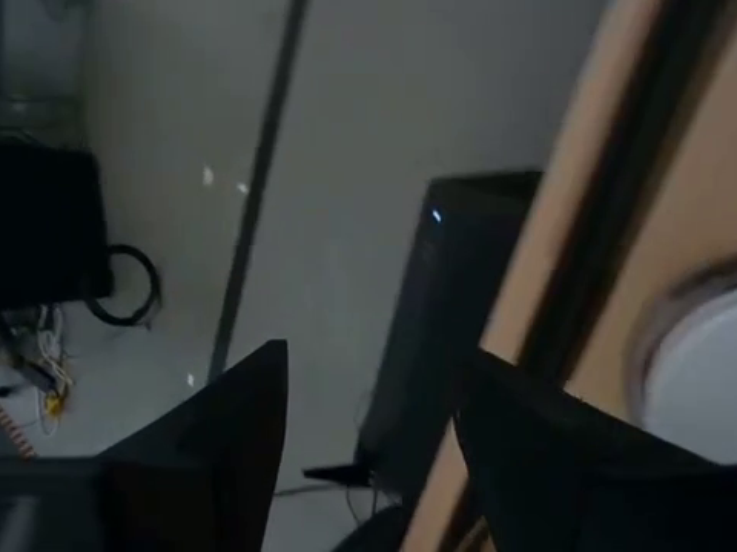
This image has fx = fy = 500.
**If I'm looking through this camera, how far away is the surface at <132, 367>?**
183.6 cm.

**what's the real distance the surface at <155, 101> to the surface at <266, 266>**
73.6 cm.

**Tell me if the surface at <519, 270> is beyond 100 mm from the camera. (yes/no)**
Yes.

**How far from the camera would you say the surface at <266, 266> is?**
142.4 cm.

